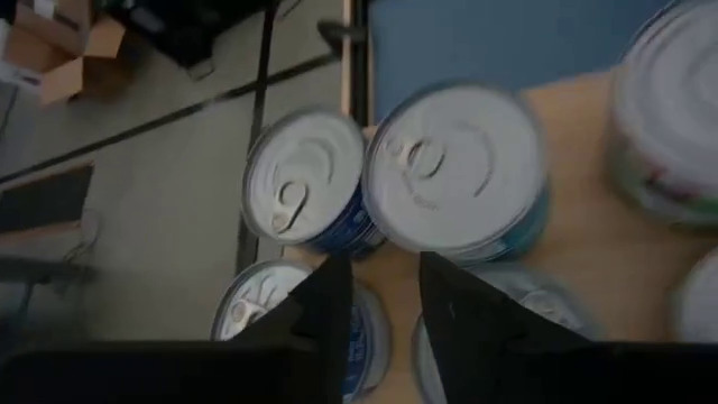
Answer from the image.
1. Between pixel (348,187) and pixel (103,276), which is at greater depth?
pixel (103,276)
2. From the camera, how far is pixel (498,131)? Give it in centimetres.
roughly 16 cm
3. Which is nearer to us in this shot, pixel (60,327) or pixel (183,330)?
pixel (183,330)
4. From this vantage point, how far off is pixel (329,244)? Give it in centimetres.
roughly 21 cm
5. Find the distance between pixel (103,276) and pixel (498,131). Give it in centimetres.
roughly 261 cm
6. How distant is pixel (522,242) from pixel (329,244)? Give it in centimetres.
roughly 10 cm
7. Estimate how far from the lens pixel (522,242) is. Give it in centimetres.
roughly 17 cm
